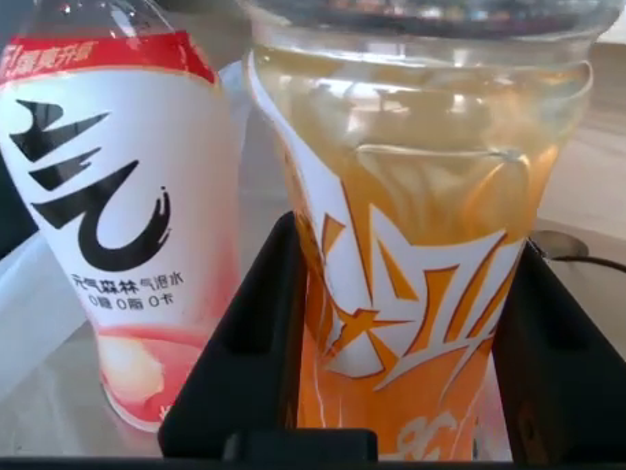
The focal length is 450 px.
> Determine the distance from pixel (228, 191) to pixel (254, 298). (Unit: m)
0.059
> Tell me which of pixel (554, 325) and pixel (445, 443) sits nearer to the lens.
pixel (554, 325)
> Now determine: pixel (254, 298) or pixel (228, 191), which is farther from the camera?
pixel (228, 191)
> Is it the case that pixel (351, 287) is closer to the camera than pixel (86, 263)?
Yes
